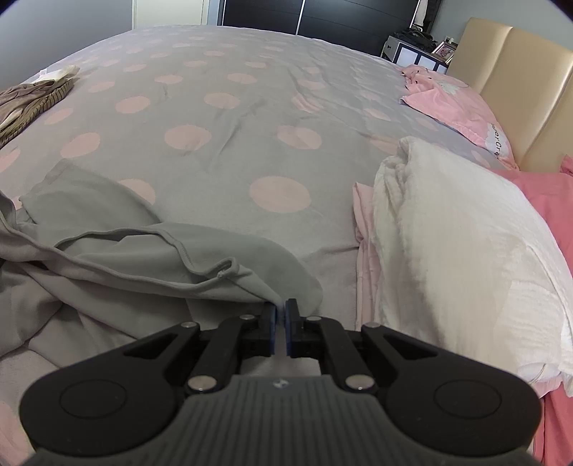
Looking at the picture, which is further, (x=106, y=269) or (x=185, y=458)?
(x=106, y=269)

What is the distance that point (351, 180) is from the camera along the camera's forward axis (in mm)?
358

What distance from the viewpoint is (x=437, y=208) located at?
0.146m

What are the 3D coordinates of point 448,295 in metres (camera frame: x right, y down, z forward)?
(0.084, 0.027, 0.114)

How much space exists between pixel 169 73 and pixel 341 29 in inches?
75.96

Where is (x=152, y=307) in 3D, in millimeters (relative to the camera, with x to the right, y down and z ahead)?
(-85, 43, 157)

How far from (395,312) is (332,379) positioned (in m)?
0.119

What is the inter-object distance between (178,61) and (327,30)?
1.799 meters

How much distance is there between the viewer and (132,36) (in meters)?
0.883

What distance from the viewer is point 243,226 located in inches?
10.72

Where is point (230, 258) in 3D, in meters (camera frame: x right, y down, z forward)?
(-0.027, 0.009, 0.139)

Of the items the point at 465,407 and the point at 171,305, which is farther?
the point at 171,305

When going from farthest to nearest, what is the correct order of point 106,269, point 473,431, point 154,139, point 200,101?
1. point 200,101
2. point 154,139
3. point 106,269
4. point 473,431

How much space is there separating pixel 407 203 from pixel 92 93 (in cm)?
66.8

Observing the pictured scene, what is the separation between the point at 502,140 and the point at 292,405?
98.5 cm

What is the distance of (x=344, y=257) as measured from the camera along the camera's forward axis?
269mm

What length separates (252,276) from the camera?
0.453 feet

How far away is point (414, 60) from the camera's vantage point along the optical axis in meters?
1.184

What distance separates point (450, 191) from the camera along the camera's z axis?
0.158m

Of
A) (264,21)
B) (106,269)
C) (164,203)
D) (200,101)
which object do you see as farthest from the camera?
(264,21)

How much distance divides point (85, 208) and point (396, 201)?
32.3cm

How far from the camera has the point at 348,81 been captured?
0.678 metres

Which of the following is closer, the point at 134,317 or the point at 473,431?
the point at 473,431
